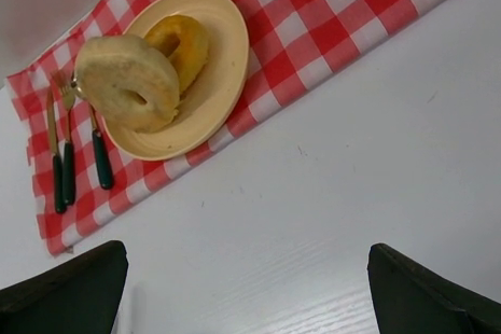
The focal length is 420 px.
[INFO] the pale round bread at column 126, row 78 breadth: 11 centimetres
